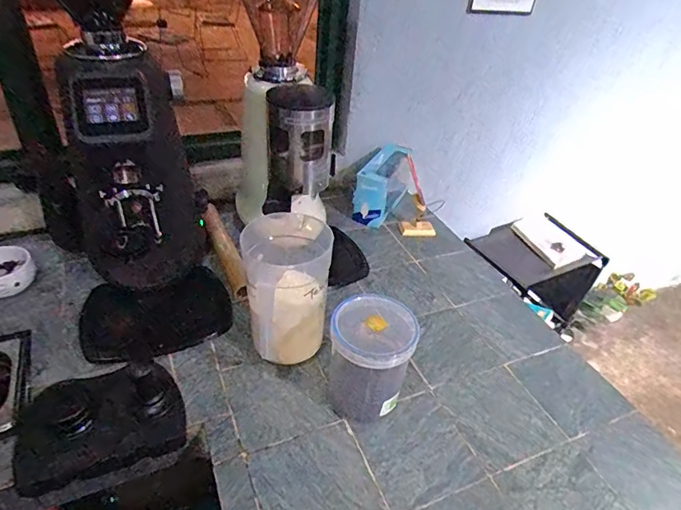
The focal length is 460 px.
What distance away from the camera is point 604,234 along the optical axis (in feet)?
6.82

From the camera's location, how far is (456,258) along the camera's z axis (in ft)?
3.42

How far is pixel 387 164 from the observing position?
117.2cm

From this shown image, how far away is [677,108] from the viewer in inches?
70.81

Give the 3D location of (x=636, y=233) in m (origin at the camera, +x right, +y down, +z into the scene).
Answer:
(1.431, -0.105, 2.216)

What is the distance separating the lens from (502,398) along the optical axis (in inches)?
29.00

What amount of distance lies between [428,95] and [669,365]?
6.457ft

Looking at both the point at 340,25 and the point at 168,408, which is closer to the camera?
the point at 168,408

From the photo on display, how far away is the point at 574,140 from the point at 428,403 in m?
1.33

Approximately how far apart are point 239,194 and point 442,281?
0.52m

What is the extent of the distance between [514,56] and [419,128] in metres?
0.33

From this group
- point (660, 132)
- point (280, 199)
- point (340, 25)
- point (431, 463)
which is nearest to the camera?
point (431, 463)

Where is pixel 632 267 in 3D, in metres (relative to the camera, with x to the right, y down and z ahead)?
(1.510, 0.066, 2.370)

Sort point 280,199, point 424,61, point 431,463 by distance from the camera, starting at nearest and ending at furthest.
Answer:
1. point 431,463
2. point 280,199
3. point 424,61

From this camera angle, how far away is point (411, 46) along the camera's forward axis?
3.783 ft

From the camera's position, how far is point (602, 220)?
203.8 cm

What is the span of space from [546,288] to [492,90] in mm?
762

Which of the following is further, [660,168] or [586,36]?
[660,168]

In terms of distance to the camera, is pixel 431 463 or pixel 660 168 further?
pixel 660 168

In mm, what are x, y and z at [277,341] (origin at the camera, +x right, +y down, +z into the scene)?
(-91, 126, 667)

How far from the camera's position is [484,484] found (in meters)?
0.62

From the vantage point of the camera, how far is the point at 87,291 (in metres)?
0.87

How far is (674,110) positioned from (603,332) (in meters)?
1.16
